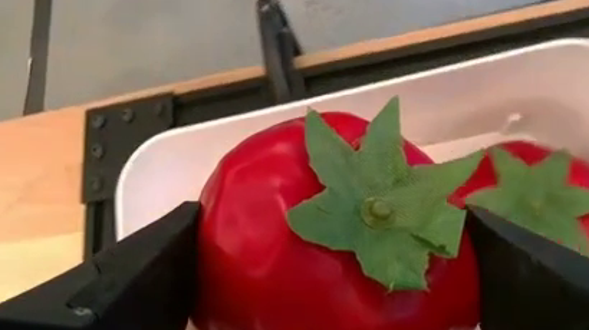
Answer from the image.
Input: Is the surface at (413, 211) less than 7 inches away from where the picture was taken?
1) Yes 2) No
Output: 1
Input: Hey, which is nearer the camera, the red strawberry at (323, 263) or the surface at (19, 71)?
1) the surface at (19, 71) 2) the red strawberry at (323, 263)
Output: 2
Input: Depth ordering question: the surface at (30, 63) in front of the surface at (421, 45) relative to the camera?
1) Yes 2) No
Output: 2
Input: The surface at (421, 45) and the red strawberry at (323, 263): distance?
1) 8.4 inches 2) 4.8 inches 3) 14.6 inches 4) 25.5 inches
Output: 1
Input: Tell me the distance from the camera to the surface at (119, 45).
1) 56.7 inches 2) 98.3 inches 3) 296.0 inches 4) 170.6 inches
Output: 1
